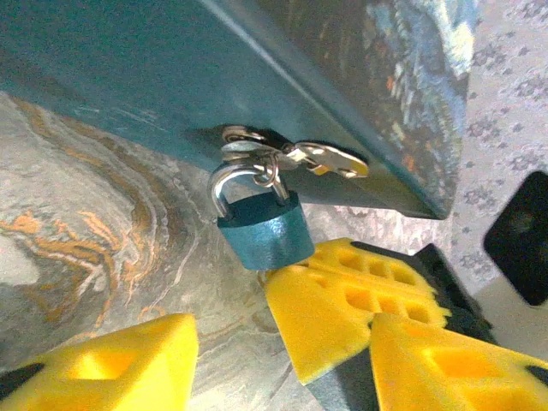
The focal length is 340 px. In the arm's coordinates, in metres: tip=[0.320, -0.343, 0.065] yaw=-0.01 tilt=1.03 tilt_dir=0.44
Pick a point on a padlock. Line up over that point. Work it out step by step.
Padlock: pixel (264, 231)
Going straight down, the gripper lands at: (169, 297)
Offset right in the image ≈ -0.002 m
Offset up in the image ≈ 0.027 m
Image right, in the arm's axes = (cos(yaw), sin(yaw)) = (cos(-0.01), sin(-0.01)) = (1.000, -0.010)
Image up, in the arm's axes = (-sin(yaw), cos(yaw)) = (0.010, 1.000)
Move = offset right * image right + offset up * image up = -0.002 * (1.000, -0.010) + 0.027 * (0.010, 1.000) = (-0.002, 0.027) m
Target = tip + move = (0.320, -0.343) + (-0.002, 0.027) = (0.318, -0.316) m
Length of the move = sqrt((-0.002)^2 + 0.027^2) = 0.027 m
Lined up already (within 0.02 m)? 0.027 >= 0.02, so no
